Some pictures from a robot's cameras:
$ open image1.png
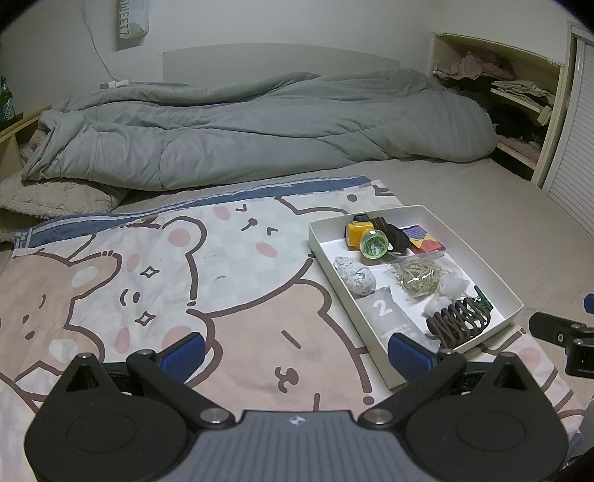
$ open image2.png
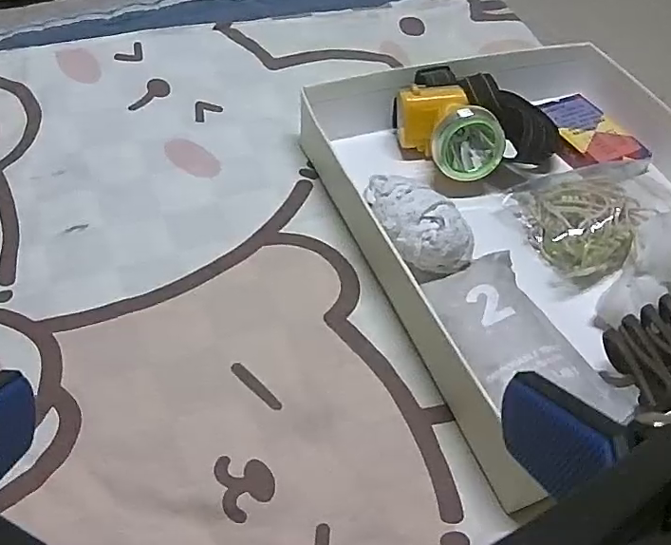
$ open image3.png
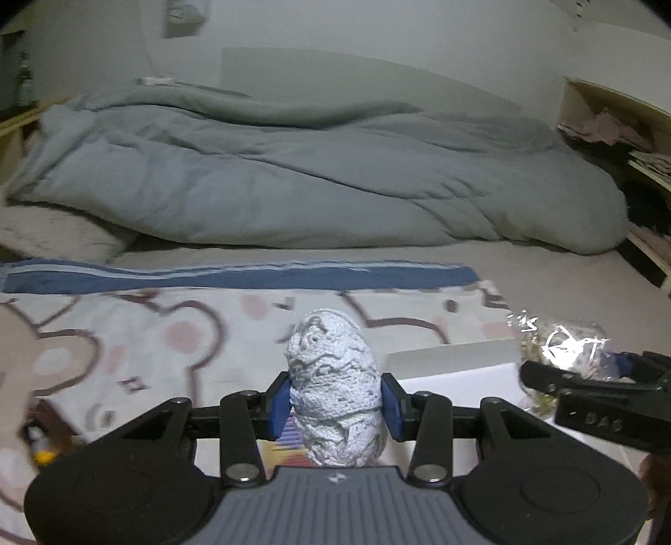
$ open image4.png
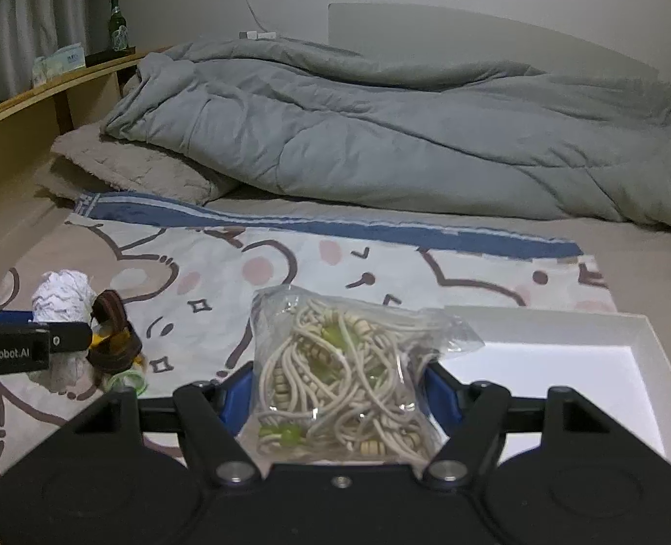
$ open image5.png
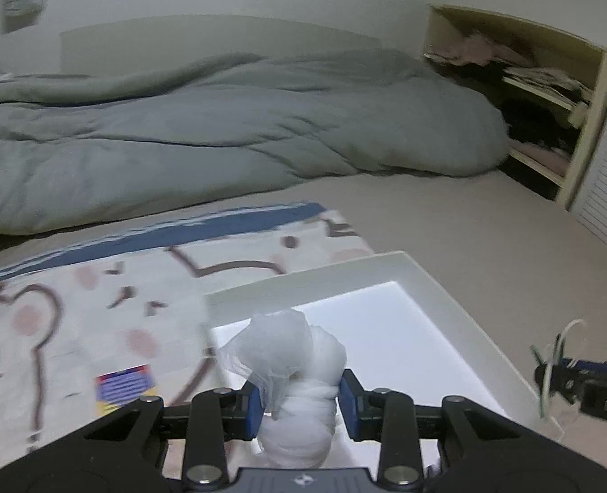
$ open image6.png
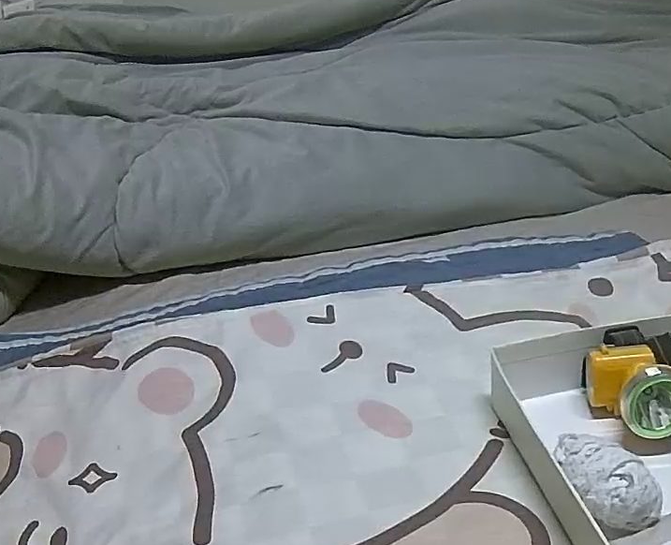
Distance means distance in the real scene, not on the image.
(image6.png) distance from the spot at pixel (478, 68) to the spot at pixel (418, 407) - 20.6 in
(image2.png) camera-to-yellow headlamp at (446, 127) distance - 17.8 in
